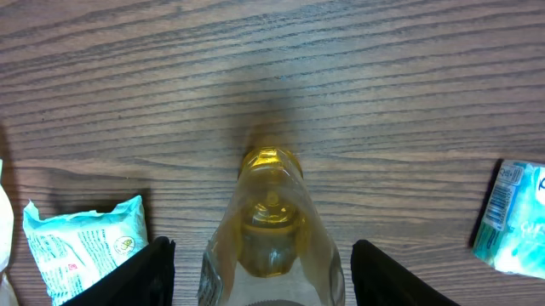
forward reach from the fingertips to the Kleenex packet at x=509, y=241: 7cm
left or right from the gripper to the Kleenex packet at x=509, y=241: Right
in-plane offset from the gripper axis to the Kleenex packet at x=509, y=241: Right by 16cm / down by 6cm
